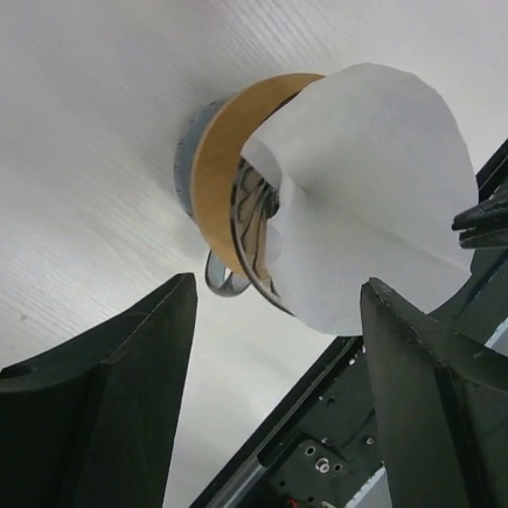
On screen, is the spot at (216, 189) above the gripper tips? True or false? true
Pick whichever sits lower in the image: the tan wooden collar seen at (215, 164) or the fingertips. the fingertips
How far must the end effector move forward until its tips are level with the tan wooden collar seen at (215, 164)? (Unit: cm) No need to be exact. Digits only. 9
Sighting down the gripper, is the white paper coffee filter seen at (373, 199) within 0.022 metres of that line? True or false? false
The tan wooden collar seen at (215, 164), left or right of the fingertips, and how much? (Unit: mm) 31 to the left
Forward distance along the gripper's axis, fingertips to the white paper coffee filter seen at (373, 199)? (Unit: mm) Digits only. 59
